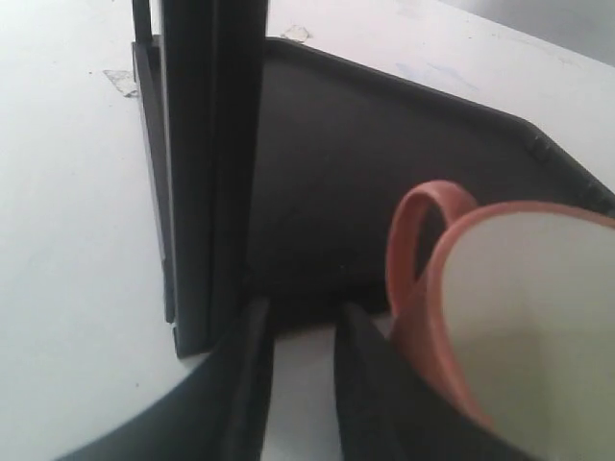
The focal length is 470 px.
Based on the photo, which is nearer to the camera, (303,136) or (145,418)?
(145,418)

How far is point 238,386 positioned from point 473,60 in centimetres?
42.6

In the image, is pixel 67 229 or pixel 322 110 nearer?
pixel 67 229

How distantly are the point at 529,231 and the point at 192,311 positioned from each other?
109mm

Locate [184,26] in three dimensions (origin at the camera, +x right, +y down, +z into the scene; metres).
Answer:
(-0.024, -0.037, 0.095)

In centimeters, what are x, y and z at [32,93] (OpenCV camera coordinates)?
(-17.4, -7.4, 30.3)

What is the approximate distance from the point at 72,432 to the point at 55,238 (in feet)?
0.30

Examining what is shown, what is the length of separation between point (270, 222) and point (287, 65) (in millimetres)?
182

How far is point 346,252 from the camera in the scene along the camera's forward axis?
22.3cm

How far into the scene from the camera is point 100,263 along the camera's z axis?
8.07 inches

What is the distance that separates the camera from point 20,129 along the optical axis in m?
0.27

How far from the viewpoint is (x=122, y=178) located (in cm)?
25.0

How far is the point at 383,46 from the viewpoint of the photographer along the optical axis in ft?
1.45

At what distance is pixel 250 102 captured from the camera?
111 mm

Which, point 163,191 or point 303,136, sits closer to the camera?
point 163,191

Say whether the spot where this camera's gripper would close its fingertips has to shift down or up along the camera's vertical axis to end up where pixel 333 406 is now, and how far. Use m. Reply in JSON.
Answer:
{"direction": "down", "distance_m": 0.038}

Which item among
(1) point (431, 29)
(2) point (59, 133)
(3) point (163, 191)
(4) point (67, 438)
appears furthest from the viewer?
(1) point (431, 29)

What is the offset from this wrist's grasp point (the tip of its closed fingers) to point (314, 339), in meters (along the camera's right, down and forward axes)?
(0.004, 0.019, 0.069)

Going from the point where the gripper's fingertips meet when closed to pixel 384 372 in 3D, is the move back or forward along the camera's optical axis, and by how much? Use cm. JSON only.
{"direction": "back", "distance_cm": 3.6}

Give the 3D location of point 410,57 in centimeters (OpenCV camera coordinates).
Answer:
(9.4, -13.8, 42.7)

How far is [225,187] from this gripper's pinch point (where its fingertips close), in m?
0.04

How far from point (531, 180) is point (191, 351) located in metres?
0.22

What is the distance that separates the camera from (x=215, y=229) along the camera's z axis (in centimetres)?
13.5

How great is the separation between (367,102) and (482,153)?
0.289 ft

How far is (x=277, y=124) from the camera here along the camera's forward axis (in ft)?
1.00

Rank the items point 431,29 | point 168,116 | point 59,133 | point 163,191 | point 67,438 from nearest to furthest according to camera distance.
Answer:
1. point 168,116
2. point 67,438
3. point 163,191
4. point 59,133
5. point 431,29

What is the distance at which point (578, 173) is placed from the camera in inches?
10.70
